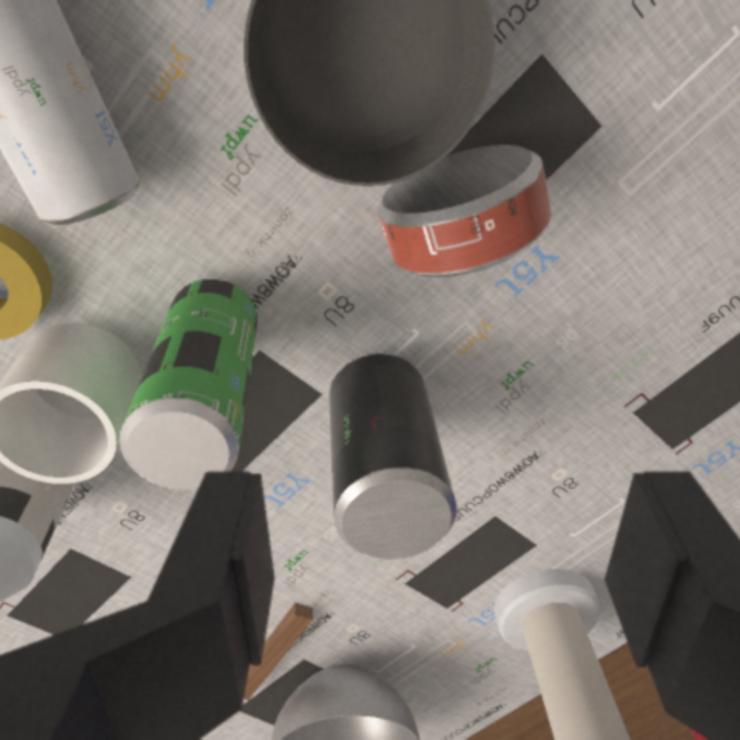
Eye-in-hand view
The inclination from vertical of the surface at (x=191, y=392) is 1°.
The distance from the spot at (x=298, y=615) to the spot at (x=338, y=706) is 7.9 centimeters.
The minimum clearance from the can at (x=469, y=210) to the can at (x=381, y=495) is 8.0 centimeters.
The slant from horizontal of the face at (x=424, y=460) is 90°.
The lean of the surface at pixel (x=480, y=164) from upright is 0°.
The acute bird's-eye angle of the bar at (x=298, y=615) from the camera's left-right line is 60°.
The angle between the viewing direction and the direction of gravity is 33°.
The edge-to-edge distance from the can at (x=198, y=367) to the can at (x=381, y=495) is 6.0 centimeters.
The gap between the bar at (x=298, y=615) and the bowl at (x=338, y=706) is 2.7 centimeters.
